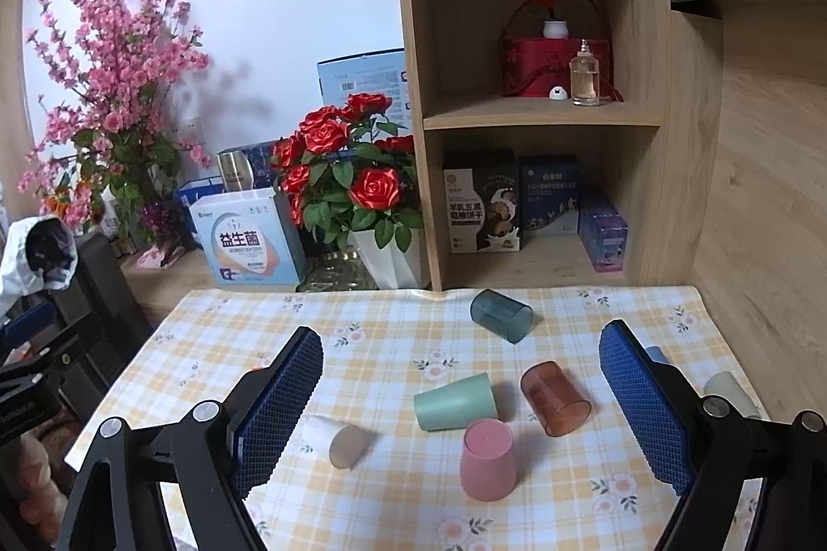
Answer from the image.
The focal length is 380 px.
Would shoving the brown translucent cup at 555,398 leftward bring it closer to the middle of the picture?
Yes
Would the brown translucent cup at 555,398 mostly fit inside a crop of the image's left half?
No
